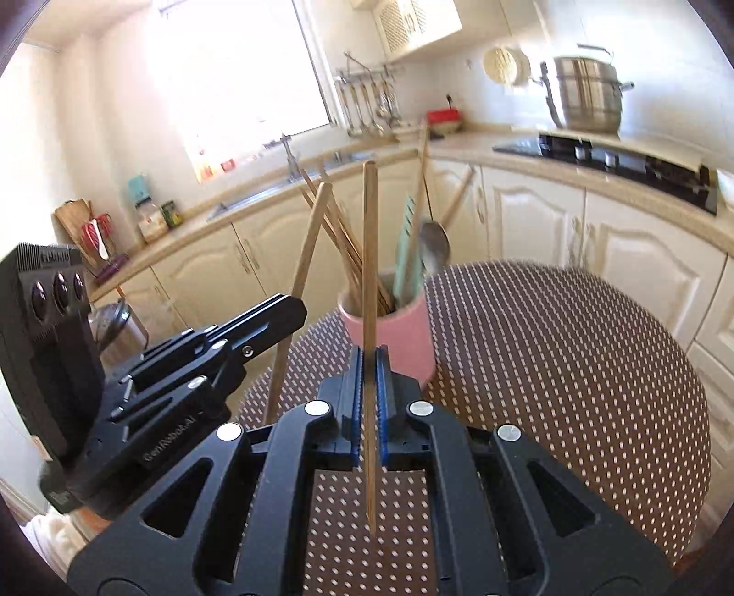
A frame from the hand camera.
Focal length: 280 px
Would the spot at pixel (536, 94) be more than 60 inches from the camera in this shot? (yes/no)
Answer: No.
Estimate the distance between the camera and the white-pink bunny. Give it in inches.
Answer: Not in this picture.
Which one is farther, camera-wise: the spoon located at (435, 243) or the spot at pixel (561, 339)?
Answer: spot at pixel (561, 339)
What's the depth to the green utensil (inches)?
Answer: 10.0
